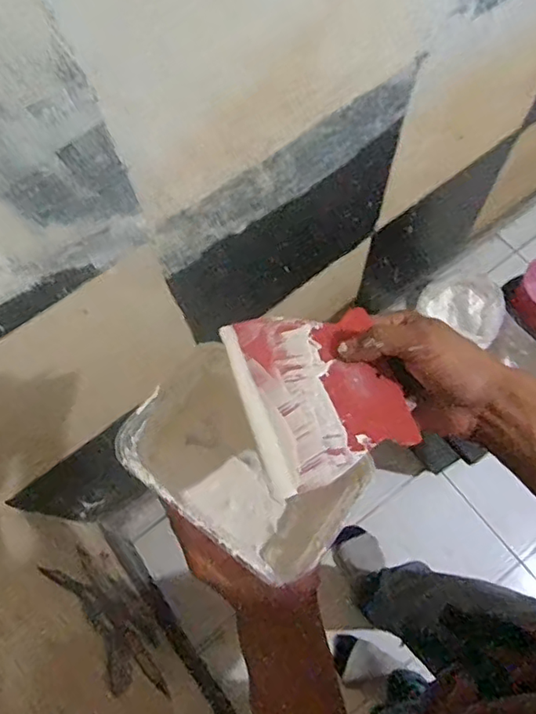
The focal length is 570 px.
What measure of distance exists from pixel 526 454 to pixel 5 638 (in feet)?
2.01

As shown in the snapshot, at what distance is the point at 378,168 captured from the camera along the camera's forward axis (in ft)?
2.87

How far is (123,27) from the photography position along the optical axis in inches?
16.63

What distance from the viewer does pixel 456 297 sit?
109.6 cm

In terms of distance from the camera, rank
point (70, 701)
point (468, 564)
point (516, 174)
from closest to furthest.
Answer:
point (70, 701), point (468, 564), point (516, 174)

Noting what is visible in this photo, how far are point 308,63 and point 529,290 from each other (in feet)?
2.71

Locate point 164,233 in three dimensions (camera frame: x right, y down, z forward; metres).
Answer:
(-0.117, -0.140, 0.646)

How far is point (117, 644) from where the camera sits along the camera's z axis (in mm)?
941

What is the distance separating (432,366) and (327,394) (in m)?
0.07

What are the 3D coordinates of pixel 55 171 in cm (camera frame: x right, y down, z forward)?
(-17.9, -15.6, 48.2)

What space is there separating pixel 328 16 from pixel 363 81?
0.397 feet

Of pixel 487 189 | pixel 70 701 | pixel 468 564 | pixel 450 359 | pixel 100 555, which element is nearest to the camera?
pixel 450 359

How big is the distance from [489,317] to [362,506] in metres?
0.53

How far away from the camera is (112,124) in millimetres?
482

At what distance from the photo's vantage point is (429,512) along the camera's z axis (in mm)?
1312

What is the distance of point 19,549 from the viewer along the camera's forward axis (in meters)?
0.85

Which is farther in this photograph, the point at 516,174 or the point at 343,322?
the point at 516,174

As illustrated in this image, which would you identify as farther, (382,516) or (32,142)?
(382,516)

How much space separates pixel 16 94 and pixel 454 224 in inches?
53.47

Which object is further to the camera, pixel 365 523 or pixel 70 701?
pixel 365 523

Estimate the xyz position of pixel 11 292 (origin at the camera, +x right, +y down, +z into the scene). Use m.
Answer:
(-0.251, -0.063, 0.559)

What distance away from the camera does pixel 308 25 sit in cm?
54.9

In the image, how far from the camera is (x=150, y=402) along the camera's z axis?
1.414 ft
